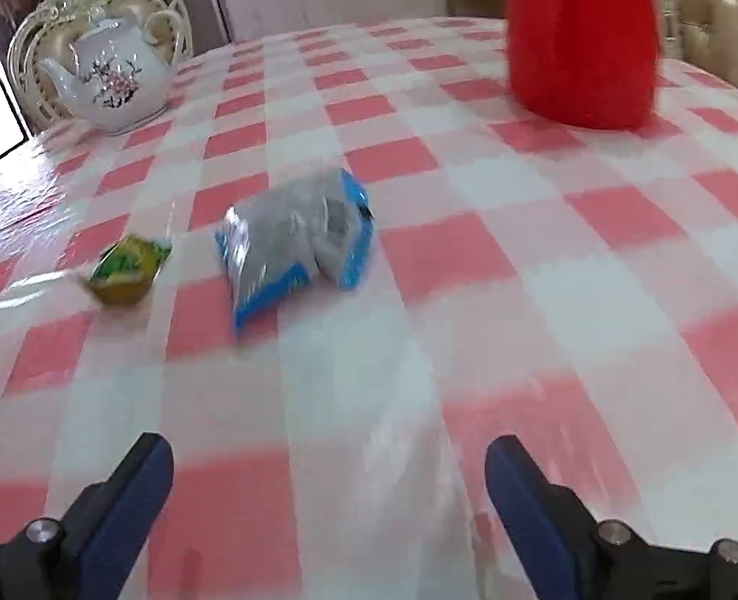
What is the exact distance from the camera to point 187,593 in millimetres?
116

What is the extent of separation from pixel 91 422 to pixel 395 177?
22.1 cm

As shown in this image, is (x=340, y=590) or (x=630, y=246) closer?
(x=340, y=590)

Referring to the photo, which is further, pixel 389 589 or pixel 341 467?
pixel 341 467

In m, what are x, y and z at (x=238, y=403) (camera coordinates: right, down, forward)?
(-0.051, 0.041, 0.172)

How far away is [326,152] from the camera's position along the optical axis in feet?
1.046

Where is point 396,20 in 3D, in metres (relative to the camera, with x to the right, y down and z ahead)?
(0.056, -0.479, 0.674)

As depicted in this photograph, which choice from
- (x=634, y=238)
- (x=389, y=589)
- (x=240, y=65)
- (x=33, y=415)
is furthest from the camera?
(x=240, y=65)

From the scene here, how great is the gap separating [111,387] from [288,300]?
0.311 ft

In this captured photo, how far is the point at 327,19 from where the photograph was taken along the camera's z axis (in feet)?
3.707

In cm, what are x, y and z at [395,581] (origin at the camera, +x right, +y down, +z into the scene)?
(1.0, 8.3, 11.6)

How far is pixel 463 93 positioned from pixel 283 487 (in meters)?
0.360

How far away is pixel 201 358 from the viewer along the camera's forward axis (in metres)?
0.191

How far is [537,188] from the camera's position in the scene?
0.253m

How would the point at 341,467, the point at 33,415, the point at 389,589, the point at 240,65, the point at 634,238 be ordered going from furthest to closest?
the point at 240,65, the point at 634,238, the point at 33,415, the point at 341,467, the point at 389,589

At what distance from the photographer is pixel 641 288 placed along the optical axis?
18.6 cm

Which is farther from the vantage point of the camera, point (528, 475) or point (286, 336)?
point (286, 336)

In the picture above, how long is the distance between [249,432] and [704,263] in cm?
23.5

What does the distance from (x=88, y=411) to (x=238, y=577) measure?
11.0cm

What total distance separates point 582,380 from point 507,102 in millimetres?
281

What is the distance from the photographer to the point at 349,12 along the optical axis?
3.482ft

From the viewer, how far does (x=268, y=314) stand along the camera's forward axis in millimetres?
206

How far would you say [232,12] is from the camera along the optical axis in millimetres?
1393
